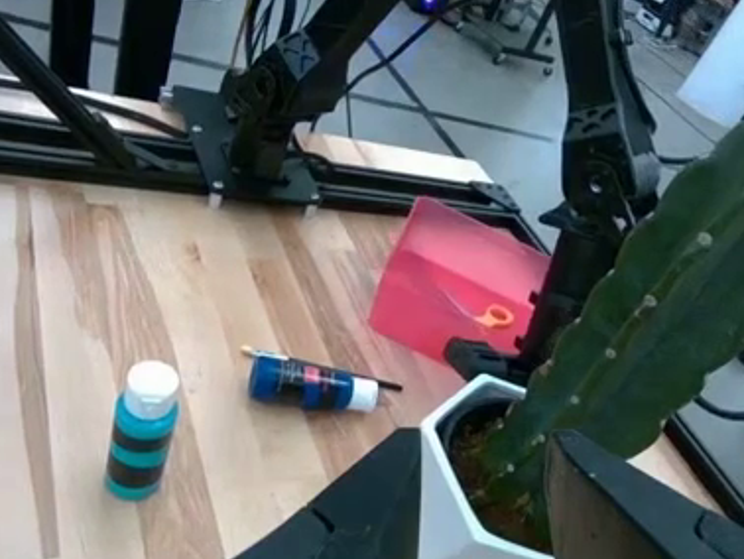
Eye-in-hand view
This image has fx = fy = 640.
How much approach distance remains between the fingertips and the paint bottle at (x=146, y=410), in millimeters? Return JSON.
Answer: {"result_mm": 226}
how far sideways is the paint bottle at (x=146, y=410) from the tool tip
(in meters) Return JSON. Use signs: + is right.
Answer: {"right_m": -0.167}
